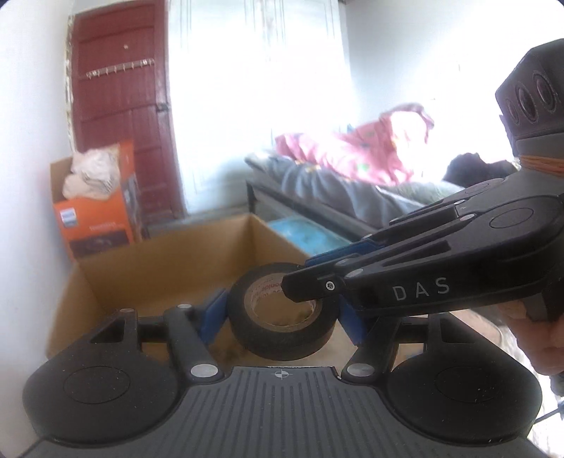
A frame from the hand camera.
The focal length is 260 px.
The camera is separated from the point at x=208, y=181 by 199.8 centimetres.
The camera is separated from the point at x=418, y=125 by 73.4 centimetres.
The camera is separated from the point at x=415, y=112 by 76.9 centimetres.
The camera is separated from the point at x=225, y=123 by 187.8 centimetres.
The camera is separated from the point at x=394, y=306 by 8.2 centimetres.
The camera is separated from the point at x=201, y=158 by 190.5 centimetres.
